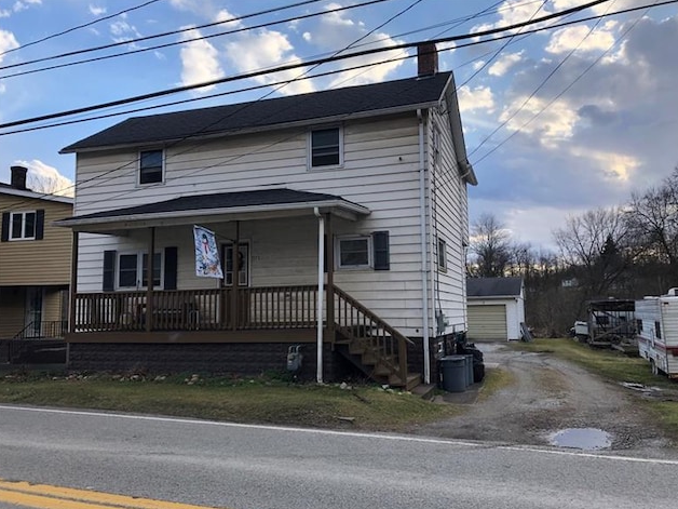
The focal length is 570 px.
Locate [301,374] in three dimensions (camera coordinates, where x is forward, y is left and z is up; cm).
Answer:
(1271, 83, -267)

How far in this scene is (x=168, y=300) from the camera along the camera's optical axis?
14.3 m

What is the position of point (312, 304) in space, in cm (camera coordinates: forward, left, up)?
(1383, 64, -120)

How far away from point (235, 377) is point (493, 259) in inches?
2130

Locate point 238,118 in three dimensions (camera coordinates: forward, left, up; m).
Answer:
(16.52, 2.92, 3.93)

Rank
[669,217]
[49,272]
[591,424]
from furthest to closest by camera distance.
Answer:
[669,217] > [49,272] > [591,424]

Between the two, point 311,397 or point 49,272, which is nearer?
point 311,397

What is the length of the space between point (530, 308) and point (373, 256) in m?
42.3

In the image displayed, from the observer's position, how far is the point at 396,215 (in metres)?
13.7

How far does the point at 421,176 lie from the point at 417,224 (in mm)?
1127

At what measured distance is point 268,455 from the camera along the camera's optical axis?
6956mm

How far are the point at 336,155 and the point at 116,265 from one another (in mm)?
7137

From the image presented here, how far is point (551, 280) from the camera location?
6098 centimetres

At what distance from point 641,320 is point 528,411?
1104cm

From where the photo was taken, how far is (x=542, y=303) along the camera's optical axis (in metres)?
50.9

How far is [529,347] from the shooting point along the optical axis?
30420 mm

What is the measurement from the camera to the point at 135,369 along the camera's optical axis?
1413cm

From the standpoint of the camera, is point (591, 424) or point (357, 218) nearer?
point (591, 424)

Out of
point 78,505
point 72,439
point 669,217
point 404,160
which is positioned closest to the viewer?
point 78,505

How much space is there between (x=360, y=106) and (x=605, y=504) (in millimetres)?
11349

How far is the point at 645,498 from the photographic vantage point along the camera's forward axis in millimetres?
5203

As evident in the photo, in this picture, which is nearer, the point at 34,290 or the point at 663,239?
the point at 34,290

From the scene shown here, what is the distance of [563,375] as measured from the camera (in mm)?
17009
